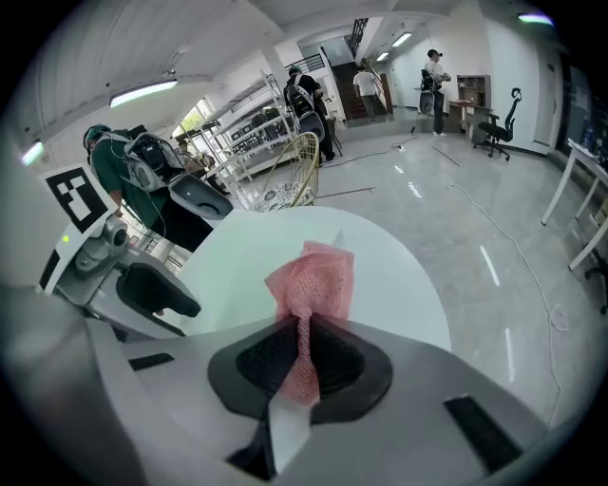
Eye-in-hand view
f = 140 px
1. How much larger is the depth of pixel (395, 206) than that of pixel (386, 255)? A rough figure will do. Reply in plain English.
By about 92 cm.
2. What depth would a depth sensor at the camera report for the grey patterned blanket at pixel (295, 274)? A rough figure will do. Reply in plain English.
There isn't a grey patterned blanket in this view.
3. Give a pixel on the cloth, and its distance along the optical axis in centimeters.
(310, 280), 11 cm
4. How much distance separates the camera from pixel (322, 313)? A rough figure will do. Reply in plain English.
The depth is 10 cm.
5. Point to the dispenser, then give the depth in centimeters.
I'd need a view that shows the dispenser, and this one doesn't.
